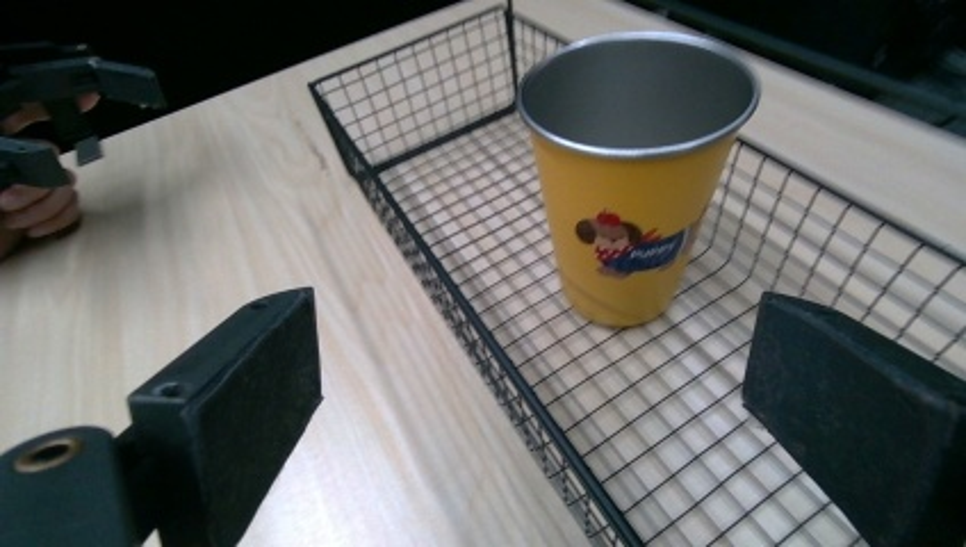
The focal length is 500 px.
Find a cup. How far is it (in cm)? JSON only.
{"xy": [632, 172], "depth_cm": 16.1}
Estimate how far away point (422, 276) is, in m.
0.29
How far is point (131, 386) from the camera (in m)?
0.27
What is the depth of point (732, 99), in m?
0.19
